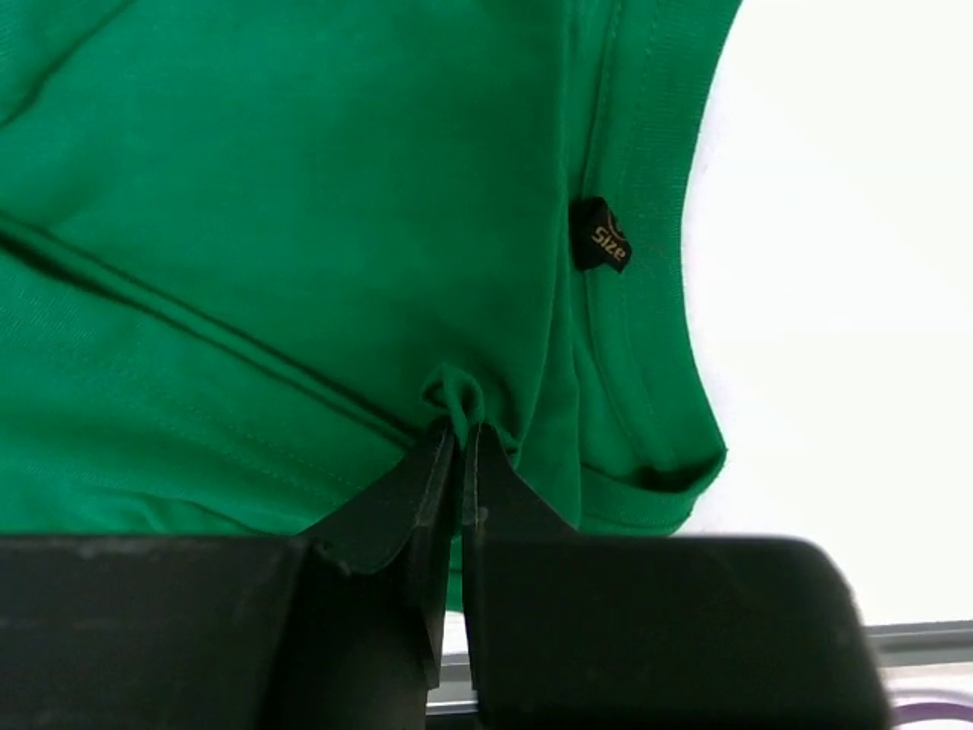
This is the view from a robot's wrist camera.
The estimated width of the dark size label at (604, 234) is 0.013 m.
